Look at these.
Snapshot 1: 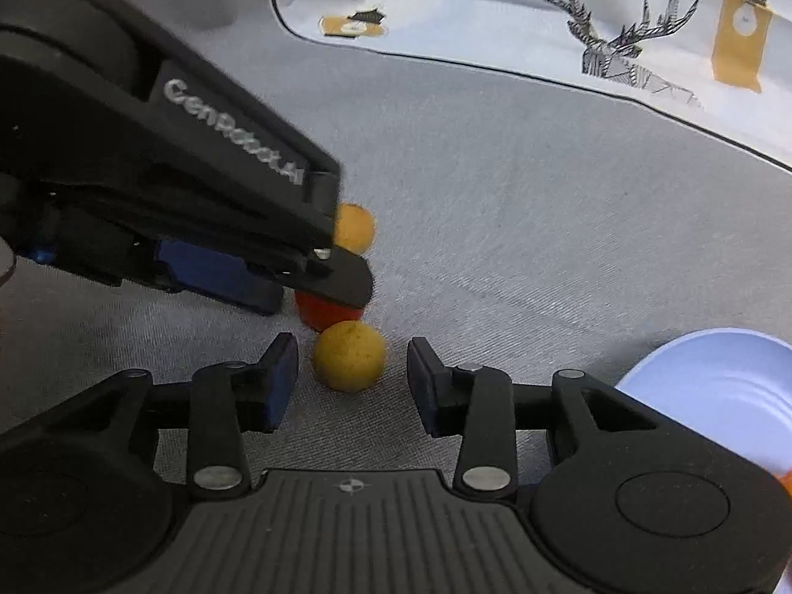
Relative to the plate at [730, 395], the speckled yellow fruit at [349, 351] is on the left in the image.
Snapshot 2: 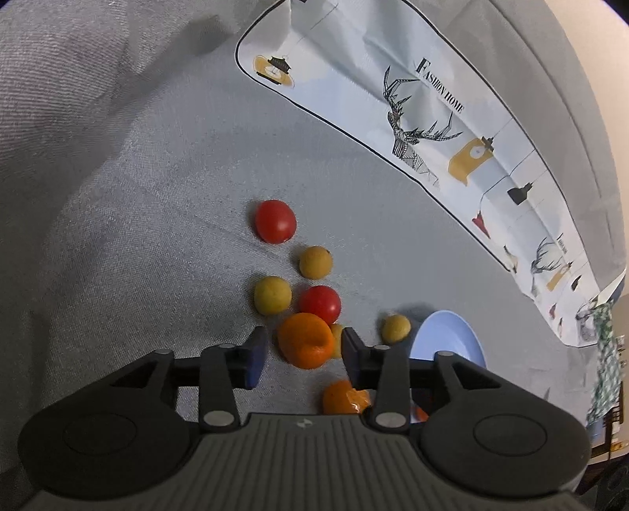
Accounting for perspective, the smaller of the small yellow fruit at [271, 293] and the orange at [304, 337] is the small yellow fruit.
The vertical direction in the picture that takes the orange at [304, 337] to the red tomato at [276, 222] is up.
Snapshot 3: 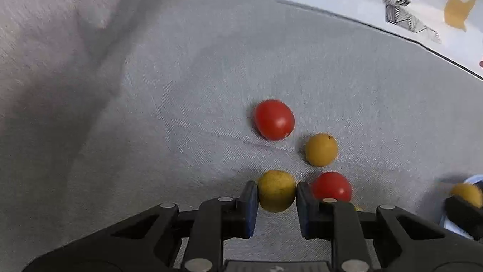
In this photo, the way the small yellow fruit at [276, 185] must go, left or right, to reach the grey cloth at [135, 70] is left.
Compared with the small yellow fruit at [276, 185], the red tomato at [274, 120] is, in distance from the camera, farther.
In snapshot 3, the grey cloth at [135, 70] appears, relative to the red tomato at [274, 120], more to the left.
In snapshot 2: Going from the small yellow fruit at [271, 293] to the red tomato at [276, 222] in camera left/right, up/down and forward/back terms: 0.0 inches right, 2.0 inches up and 0.8 inches forward.
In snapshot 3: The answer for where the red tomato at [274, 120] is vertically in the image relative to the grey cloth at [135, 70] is down.
